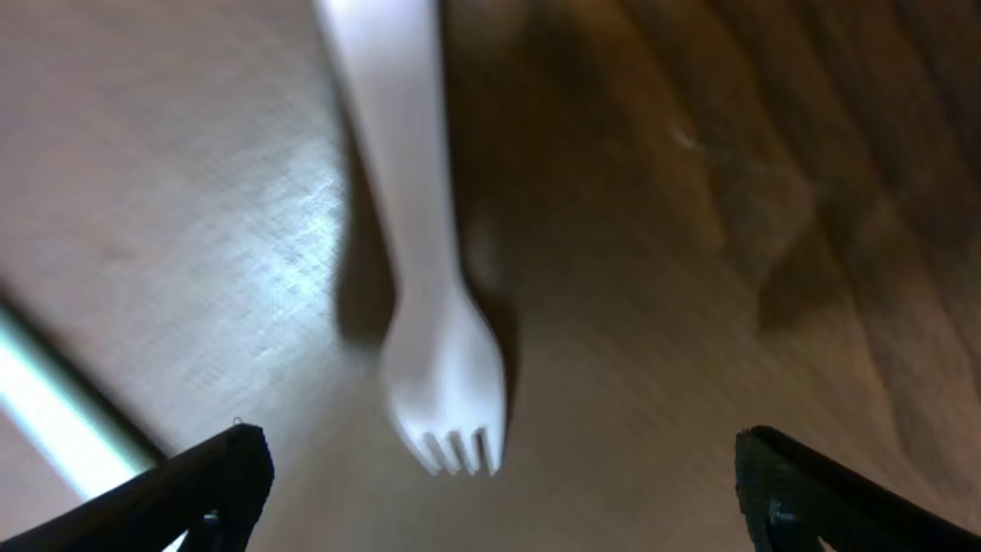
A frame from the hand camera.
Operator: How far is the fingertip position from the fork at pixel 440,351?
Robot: Approximately 26 mm.
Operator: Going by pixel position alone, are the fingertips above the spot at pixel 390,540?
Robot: Yes.
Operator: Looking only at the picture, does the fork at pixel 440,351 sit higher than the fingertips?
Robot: Yes.
